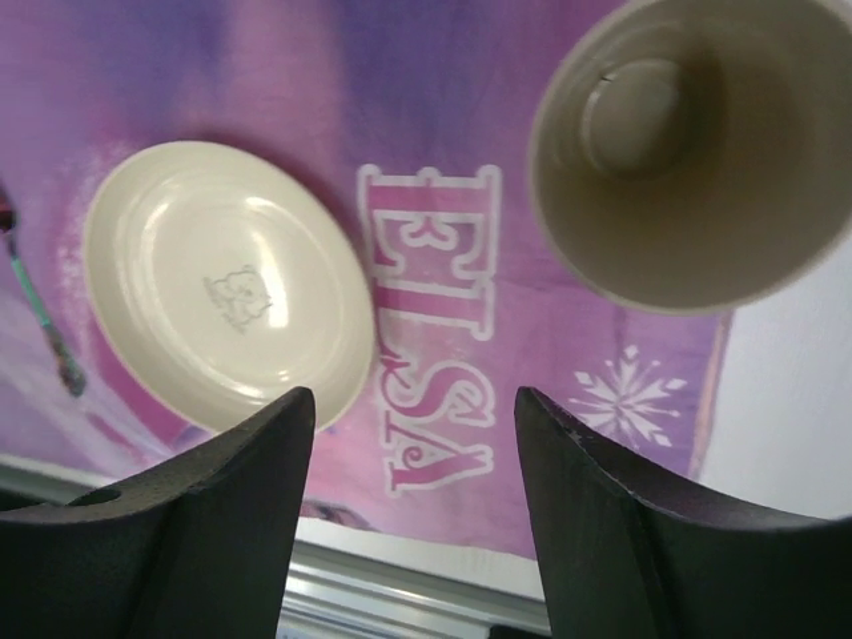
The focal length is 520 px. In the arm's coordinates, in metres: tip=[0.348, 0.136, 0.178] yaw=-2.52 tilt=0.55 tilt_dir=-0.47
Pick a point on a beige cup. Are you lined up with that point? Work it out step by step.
Beige cup: pixel (690, 156)
Spot straight below the gripper: (493, 258)
Gap right in the picture ≈ 0.089 m
Gap up in the picture ≈ 0.057 m
Picture right, in the arm's axes = (cos(yaw), sin(yaw)) = (cos(-2.52), sin(-2.52)) = (-0.813, -0.582)
Picture up, in the arm's axes = (-sin(yaw), cos(yaw)) = (0.582, -0.813)
Move = gap right * picture right + gap up * picture up = 0.089 * (-0.813, -0.582) + 0.057 * (0.582, -0.813) = (-0.039, -0.098) m
Goal = tip + move = (0.348, 0.136) + (-0.039, -0.098) = (0.309, 0.038) m
Distance to move = sqrt((-0.039)^2 + (-0.098)^2) = 0.105 m
Lined up (within 0.02 m)? 0.105 >= 0.02, so no
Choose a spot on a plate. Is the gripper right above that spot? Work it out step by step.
Plate: pixel (229, 293)
Spot straight below the gripper: (493, 258)
Gap right in the picture ≈ -0.171 m
Gap up in the picture ≈ -0.038 m
Picture right, in the arm's axes = (cos(yaw), sin(yaw)) = (cos(-2.52), sin(-2.52)) = (-0.813, -0.582)
Picture up, in the arm's axes = (-sin(yaw), cos(yaw)) = (0.582, -0.813)
Move = gap right * picture right + gap up * picture up = -0.171 * (-0.813, -0.582) + (-0.038) * (0.582, -0.813) = (0.117, 0.130) m
Goal = tip + move = (0.348, 0.136) + (0.117, 0.130) = (0.465, 0.266) m
Distance to move = sqrt(0.117^2 + 0.130^2) = 0.175 m
Lined up (within 0.02 m)? 0.175 >= 0.02, so no
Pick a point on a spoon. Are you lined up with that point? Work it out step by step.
Spoon: pixel (72, 376)
Spot straight below the gripper: (493, 258)
Gap right in the picture ≈ -0.335 m
Gap up in the picture ≈ -0.126 m
Picture right, in the arm's axes = (cos(yaw), sin(yaw)) = (cos(-2.52), sin(-2.52)) = (-0.813, -0.582)
Picture up, in the arm's axes = (-sin(yaw), cos(yaw)) = (0.582, -0.813)
Move = gap right * picture right + gap up * picture up = -0.335 * (-0.813, -0.582) + (-0.126) * (0.582, -0.813) = (0.199, 0.297) m
Goal = tip + move = (0.348, 0.136) + (0.199, 0.297) = (0.547, 0.433) m
Distance to move = sqrt(0.199^2 + 0.297^2) = 0.358 m
Lined up (within 0.02 m)? 0.358 >= 0.02, so no
